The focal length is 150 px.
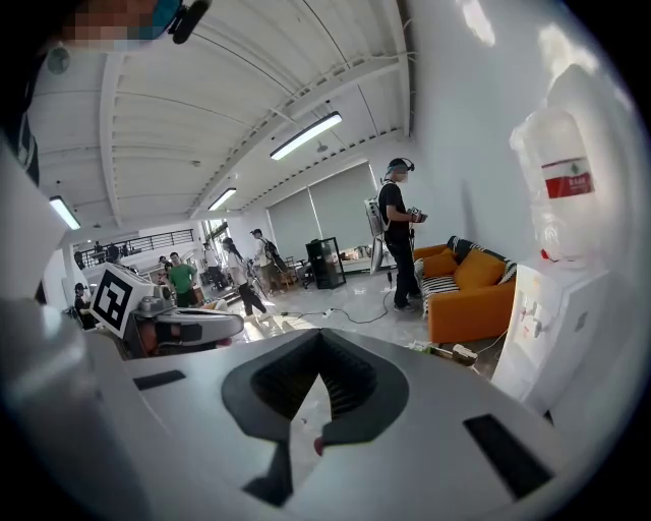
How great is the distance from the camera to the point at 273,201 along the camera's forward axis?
444.0 cm

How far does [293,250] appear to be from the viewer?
4.66 metres

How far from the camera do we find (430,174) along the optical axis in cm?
224.0

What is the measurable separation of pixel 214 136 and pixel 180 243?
182.96 inches

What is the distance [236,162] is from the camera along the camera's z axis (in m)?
2.09

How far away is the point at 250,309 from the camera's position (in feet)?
9.26

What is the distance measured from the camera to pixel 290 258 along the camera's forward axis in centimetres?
460.4

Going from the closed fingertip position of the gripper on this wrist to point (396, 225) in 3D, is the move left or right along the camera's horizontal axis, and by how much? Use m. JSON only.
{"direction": "right", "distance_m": 0.743}

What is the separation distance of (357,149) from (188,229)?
6.01m

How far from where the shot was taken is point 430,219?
2671 millimetres

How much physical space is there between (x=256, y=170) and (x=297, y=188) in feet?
4.23

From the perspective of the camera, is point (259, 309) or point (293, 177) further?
point (293, 177)

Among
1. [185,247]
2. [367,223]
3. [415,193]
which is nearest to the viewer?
[415,193]

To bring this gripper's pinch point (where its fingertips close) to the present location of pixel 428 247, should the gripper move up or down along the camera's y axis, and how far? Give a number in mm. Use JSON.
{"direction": "up", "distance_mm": 177}

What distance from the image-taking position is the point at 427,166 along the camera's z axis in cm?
225.9

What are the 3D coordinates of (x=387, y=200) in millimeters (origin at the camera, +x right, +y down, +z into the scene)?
(621, -537, 1402)

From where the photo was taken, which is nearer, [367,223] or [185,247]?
[367,223]

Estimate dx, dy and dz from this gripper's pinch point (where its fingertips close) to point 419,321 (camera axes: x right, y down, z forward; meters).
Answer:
(1.036, 0.651, 1.319)

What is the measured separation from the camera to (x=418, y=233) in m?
2.88

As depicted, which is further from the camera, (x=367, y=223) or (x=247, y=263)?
(x=367, y=223)

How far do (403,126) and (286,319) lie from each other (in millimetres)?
4328

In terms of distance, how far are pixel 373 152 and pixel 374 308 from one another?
125.88 inches

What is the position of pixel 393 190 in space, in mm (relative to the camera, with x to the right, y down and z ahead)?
(687, -643, 1384)

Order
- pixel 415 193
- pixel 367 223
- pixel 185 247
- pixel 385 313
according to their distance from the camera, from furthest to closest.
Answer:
pixel 185 247 → pixel 367 223 → pixel 415 193 → pixel 385 313

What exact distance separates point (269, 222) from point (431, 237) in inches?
179.10

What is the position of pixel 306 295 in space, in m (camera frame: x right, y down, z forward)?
(-0.363, 0.850, 3.193)

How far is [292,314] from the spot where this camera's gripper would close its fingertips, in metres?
2.58
